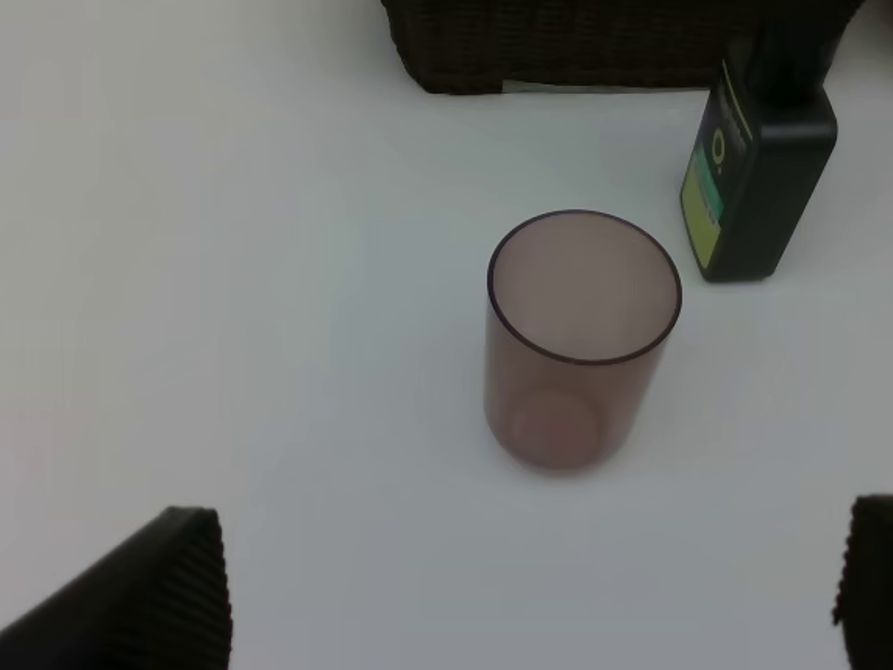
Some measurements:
1. How far in the gripper's pointing direction does the dark green bottle at 765,146 lie beyond the fingertips? Roughly is fine.
28 cm.
2. How far forward along the tool axis does the dark basket at 494,2 sit relative to the gripper's fingertips? Roughly is fine.
41 cm.
3. left or right of the jaws: the dark green bottle at 765,146
Right.
